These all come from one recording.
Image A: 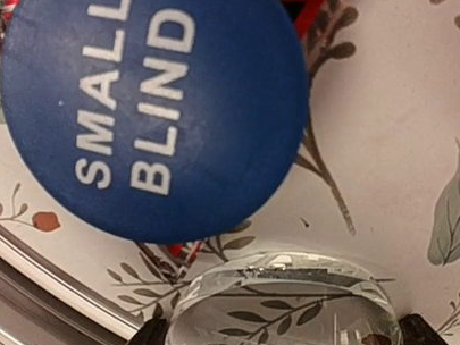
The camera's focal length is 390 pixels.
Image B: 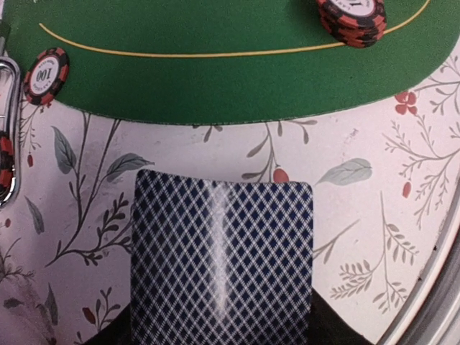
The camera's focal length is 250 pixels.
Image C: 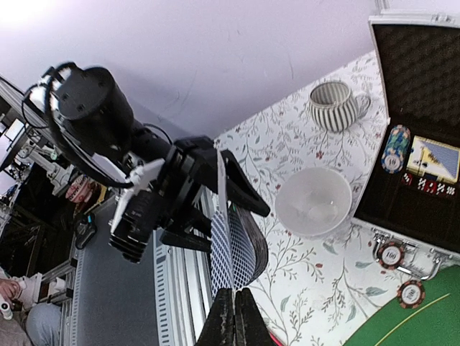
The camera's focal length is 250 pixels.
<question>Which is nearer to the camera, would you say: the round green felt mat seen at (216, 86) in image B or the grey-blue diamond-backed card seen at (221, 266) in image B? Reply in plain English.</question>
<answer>The grey-blue diamond-backed card is in front.</answer>
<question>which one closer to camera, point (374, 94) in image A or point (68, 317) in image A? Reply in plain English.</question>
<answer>Point (374, 94) in image A is nearer the lens.</answer>
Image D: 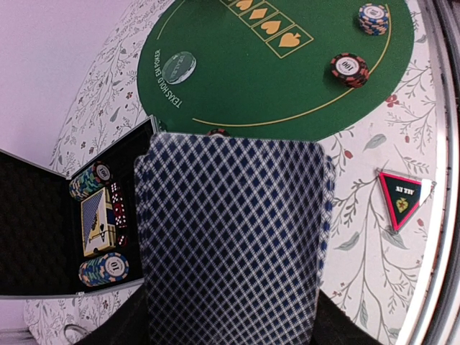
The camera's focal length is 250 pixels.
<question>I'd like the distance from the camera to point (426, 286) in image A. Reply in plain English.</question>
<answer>8.4 cm.</answer>
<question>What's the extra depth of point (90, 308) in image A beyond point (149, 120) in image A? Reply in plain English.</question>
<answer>by 5.0 cm</answer>
